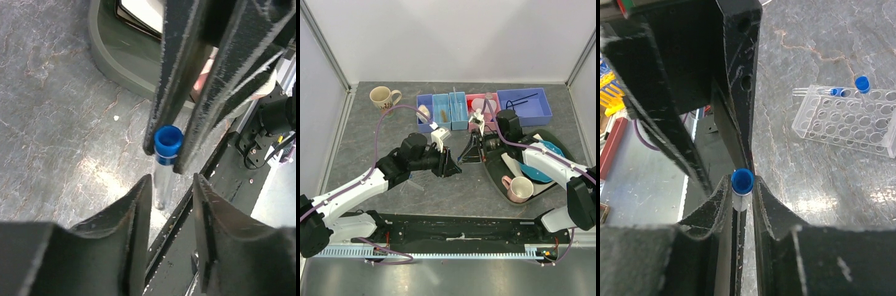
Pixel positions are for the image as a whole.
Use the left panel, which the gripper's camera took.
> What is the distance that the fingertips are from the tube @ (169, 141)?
41 mm
